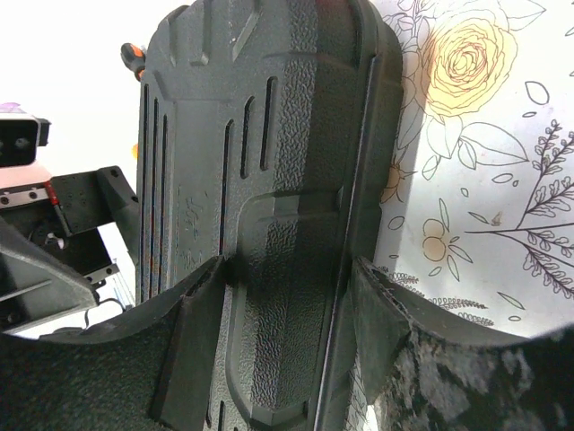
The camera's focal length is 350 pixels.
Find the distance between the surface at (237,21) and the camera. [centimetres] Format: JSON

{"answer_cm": 13.4}

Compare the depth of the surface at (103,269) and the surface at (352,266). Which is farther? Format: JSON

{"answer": "surface at (103,269)"}

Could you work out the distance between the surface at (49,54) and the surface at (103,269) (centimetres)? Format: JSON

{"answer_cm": 58.6}

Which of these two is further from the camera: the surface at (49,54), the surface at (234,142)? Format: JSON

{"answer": "surface at (49,54)"}

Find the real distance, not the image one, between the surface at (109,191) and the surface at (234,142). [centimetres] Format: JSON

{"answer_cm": 22.3}

